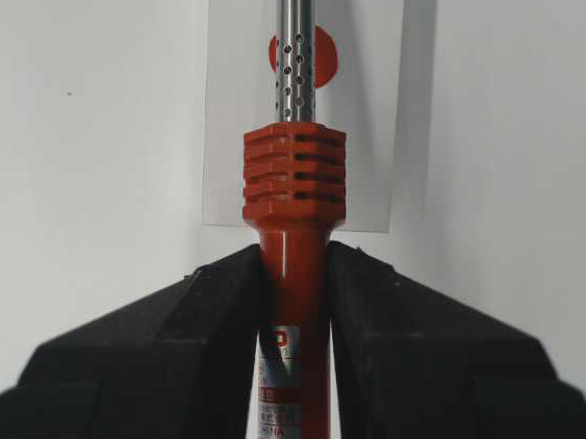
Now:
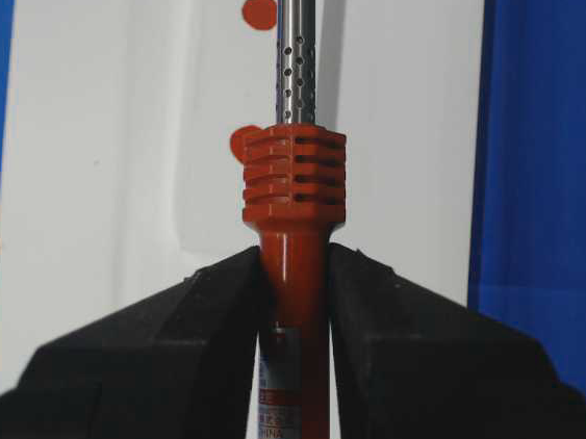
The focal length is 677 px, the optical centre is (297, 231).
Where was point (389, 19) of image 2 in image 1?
out of view
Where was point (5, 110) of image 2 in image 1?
out of view
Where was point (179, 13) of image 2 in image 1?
out of view
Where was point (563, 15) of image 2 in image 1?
out of view
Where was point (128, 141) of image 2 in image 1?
[108, 52]
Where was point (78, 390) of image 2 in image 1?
on the gripper
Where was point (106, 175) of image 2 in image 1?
[80, 104]
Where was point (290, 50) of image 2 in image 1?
moved
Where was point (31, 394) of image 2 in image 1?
on the gripper
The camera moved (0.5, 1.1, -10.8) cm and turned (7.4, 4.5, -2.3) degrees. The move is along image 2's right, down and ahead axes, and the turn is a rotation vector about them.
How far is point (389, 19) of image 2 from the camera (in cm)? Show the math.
Same point in image 1: out of view, so can't triangulate
Depth by eye ≈ 34.3 cm
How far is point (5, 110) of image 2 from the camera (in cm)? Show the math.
Same point in image 1: out of view, so can't triangulate
Depth by eye ≈ 32.2 cm
